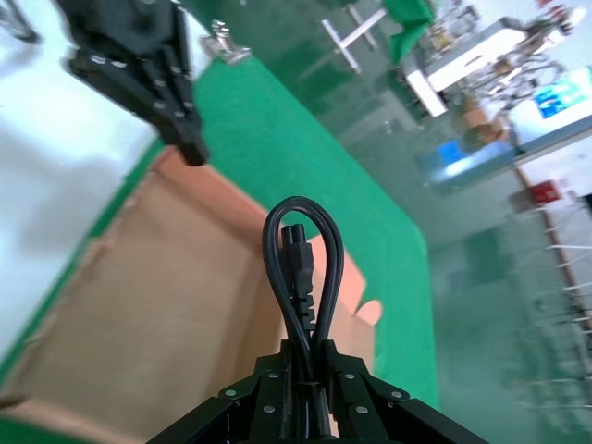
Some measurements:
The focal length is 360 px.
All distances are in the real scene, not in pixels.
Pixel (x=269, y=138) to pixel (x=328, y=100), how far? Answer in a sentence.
Pixel (x=328, y=100) lies at a distance from pixel (x=269, y=138) of about 274 cm.

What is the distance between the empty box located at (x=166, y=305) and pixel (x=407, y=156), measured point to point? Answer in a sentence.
Measured in 3D, the distance from the empty box located at (x=166, y=305) to pixel (x=407, y=156) is 374 cm.

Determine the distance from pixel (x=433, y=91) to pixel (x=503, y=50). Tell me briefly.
distance from pixel (x=433, y=91) to pixel (x=503, y=50) is roughly 83 cm

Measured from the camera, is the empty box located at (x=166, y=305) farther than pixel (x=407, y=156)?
Nope

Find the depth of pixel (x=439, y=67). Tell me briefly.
Measured from the camera, pixel (x=439, y=67) is 434 cm away.

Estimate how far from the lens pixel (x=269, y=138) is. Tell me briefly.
Pixel (x=269, y=138) is at a depth of 57 cm.

